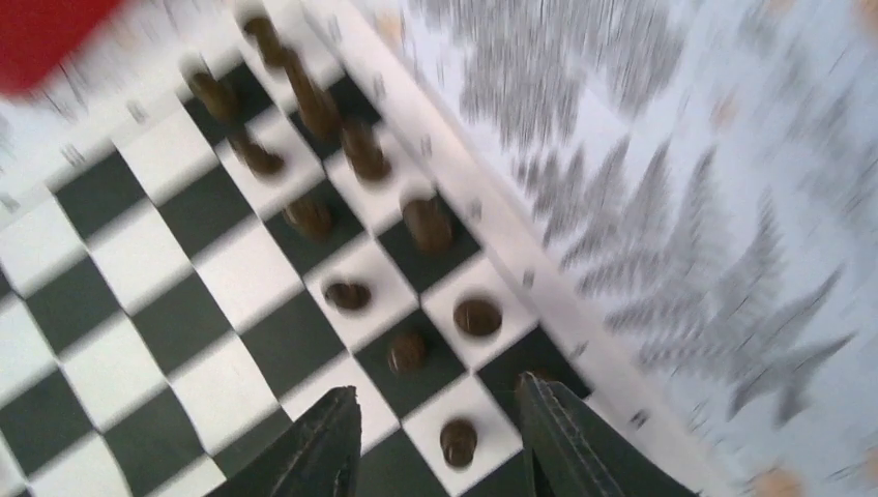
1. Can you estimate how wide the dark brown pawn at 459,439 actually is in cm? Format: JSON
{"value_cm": 1.5}
